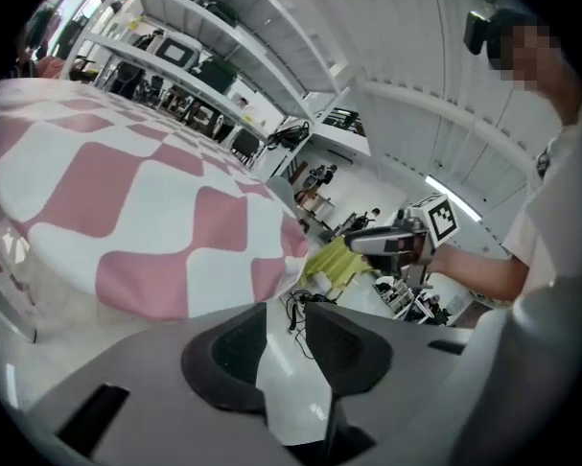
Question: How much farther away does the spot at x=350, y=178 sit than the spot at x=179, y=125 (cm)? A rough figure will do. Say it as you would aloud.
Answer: Four hundred twenty-six centimetres

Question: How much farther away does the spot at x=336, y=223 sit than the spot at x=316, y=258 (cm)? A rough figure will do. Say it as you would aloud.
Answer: Three hundred twenty centimetres

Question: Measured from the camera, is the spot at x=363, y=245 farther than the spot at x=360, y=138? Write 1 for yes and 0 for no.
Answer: 0

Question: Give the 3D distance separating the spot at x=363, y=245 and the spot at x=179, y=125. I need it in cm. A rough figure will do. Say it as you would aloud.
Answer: Sixty-eight centimetres

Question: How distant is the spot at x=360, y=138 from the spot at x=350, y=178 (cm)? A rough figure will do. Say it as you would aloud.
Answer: One hundred forty-two centimetres

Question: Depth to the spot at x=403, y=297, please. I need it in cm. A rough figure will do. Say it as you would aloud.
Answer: Three hundred seventy-nine centimetres

